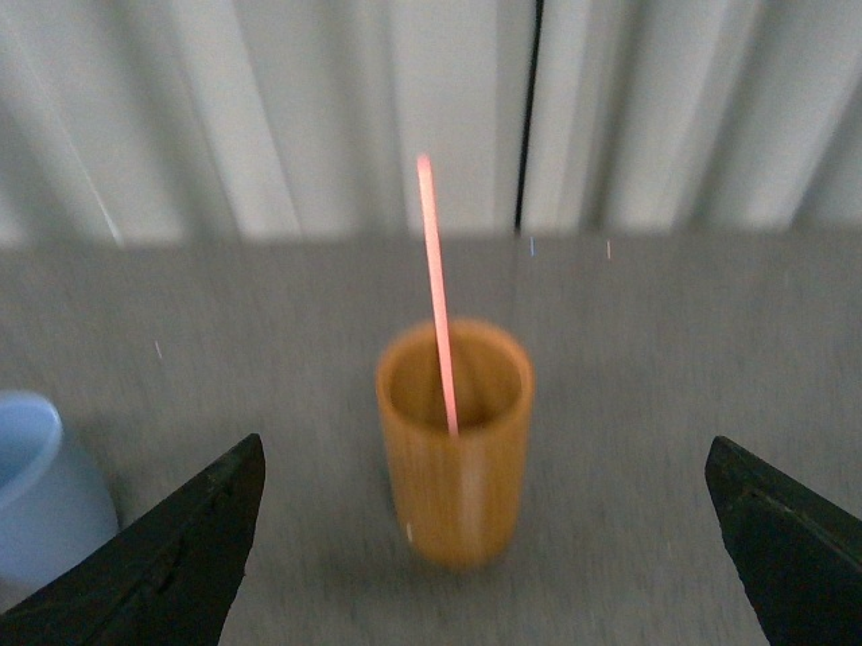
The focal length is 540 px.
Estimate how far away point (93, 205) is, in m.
0.60
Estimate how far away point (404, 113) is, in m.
0.52
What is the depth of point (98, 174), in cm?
55.7
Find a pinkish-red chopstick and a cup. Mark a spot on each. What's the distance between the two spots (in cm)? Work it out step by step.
Pinkish-red chopstick: pixel (428, 198), depth: about 27.2 cm
Cup: pixel (455, 485), depth: about 26.4 cm
Difference in the image plane: about 14.4 cm
Depth difference = 27.2 - 26.4 = 0.8 cm
Straight-line distance = sqrt(difference in the image plane^2 + depth difference^2) = sqrt(14.4^2 + 0.8^2) = 14.4 cm
